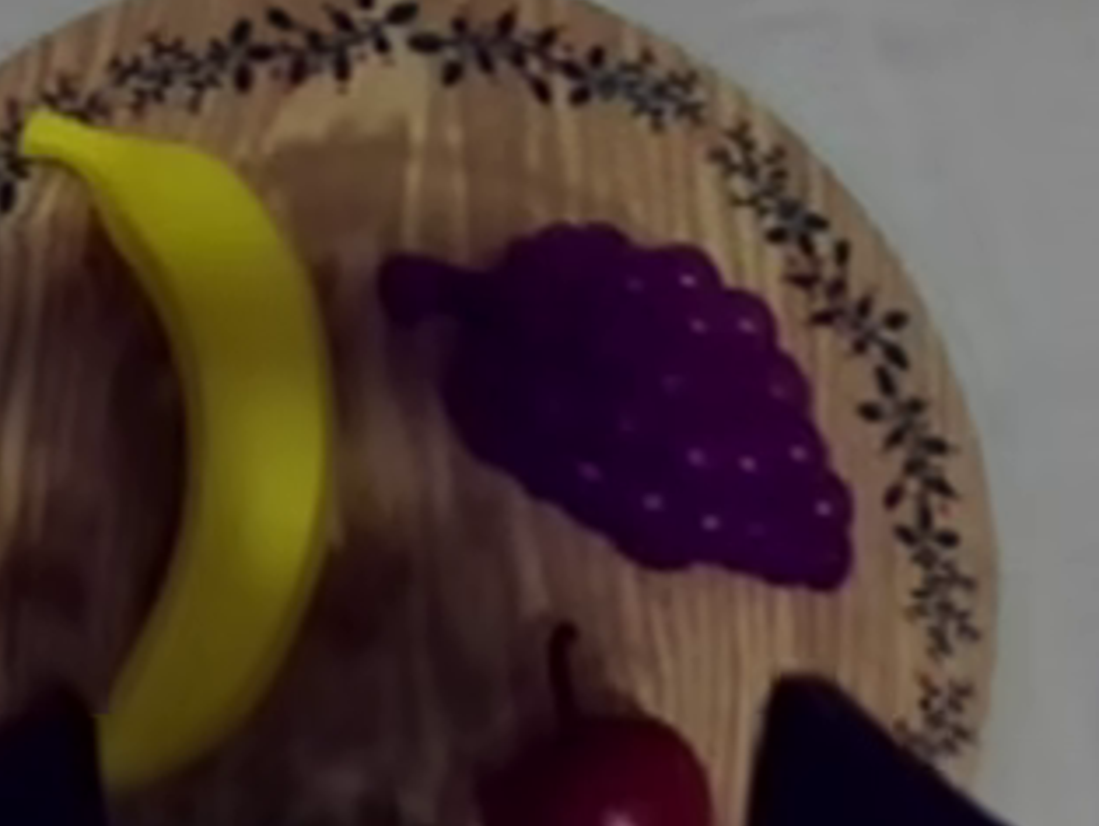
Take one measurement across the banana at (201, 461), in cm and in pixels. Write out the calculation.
Real size ≈ 12.7 cm
Opposite edges: (160, 140), (236, 726)
Apparent size = √((236 - 160)² + (726 - 140)²) = 591 px
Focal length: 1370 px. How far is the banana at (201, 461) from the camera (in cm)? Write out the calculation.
Depth = focal length · real size / apparent size = 1370 · 12.7 / 591 = 29.4 cm
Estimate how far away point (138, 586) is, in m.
0.292
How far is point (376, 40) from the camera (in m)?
0.318
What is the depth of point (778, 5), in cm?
35.6
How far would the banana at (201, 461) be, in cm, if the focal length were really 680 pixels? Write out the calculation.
Depth = focal length · real size / apparent size = 680 · 12.7 / 591 = 14.6 cm
